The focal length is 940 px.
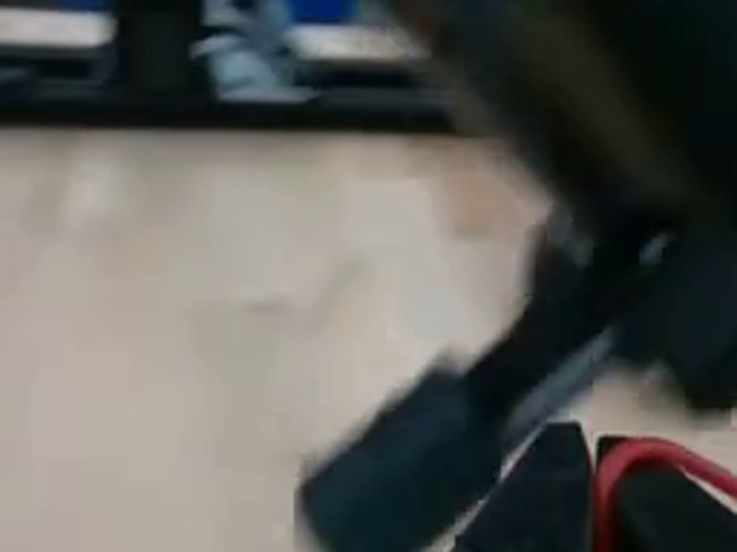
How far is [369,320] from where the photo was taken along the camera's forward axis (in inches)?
15.96

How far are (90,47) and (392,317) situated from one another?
0.923ft

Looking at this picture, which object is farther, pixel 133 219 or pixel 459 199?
pixel 459 199

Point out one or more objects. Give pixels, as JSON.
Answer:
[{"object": "reddish-orange cord", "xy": [732, 487]}]

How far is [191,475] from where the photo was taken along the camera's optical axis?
0.321m

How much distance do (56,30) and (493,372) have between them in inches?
21.22

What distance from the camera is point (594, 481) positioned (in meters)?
0.087

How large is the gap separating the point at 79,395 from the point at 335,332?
0.335ft

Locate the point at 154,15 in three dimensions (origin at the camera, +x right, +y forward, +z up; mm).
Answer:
(-109, 513, 136)

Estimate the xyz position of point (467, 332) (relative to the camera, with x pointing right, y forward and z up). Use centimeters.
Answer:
(4.4, 40.5, -2.5)

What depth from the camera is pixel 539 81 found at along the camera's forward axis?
0.130m

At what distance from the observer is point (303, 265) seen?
43.9 centimetres

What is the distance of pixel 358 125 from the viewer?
0.564 m

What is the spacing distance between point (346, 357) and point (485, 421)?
0.245 meters

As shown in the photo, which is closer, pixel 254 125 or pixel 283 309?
pixel 283 309

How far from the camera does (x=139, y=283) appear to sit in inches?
16.38

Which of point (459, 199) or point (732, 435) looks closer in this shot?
point (732, 435)

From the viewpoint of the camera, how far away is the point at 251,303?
0.411m
